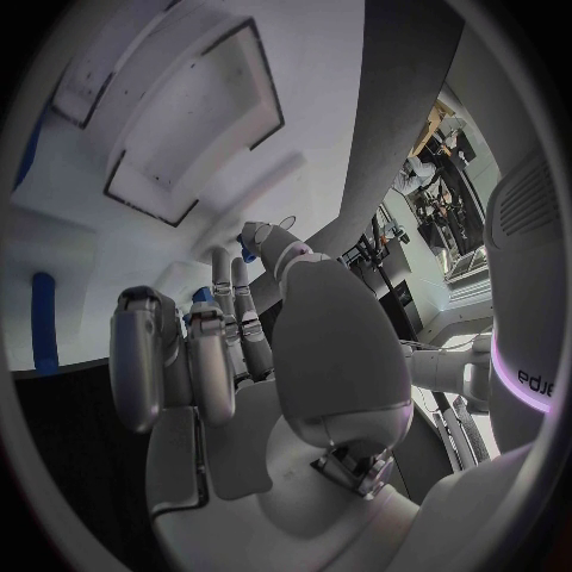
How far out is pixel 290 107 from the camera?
6.7cm

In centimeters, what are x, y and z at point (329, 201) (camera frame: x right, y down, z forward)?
(6.0, -8.3, 18.7)

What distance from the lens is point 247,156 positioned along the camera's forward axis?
0.264 feet

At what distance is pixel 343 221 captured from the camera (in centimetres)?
30.2

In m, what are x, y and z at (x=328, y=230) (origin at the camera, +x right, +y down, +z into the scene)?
(0.091, -0.083, 0.299)

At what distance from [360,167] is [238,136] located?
0.17 meters

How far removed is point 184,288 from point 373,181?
0.30 m

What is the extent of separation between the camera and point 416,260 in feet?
7.84

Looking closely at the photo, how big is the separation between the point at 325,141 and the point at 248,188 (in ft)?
0.22

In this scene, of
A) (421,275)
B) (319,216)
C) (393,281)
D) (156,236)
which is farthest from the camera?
(421,275)

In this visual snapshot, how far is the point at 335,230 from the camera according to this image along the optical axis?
32.1cm

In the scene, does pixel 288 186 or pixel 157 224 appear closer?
pixel 157 224

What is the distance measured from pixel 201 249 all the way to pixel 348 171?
0.563 feet

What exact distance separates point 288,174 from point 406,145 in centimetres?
21.6

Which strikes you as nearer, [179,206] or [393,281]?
[179,206]

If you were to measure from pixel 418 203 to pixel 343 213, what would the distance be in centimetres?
331.1

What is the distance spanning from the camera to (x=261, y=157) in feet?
0.28

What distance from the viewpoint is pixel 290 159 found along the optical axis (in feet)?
0.33

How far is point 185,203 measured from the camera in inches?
2.45

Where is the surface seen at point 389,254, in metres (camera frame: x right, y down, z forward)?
(1.099, -0.239, 1.411)

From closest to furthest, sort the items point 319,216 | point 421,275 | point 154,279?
point 154,279, point 319,216, point 421,275

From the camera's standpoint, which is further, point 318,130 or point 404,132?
point 404,132

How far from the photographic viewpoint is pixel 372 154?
14.9 centimetres
